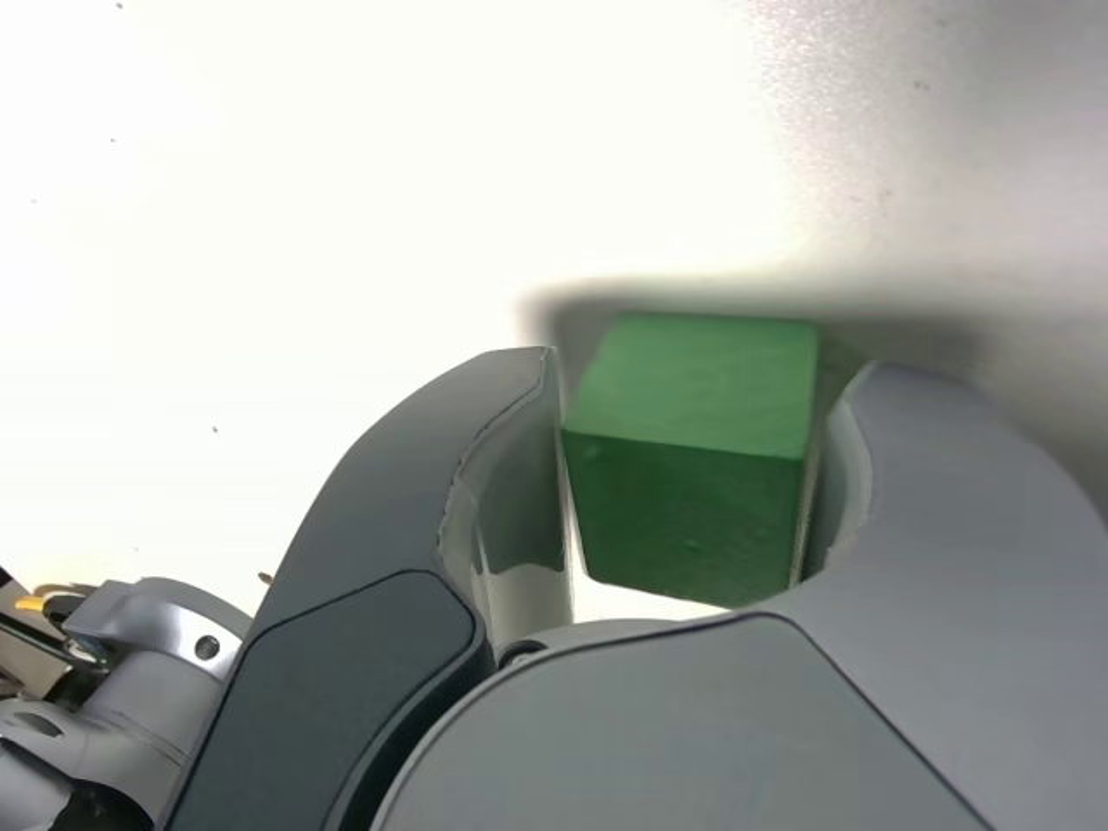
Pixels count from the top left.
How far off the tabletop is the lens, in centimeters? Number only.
11.9
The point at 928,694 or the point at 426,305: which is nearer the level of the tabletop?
point at 426,305
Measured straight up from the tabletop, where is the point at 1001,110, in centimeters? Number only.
0.0
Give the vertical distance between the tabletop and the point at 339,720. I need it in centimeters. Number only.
9.9
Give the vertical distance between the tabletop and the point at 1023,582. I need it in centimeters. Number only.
7.0
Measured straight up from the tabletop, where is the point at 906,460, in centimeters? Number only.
5.4
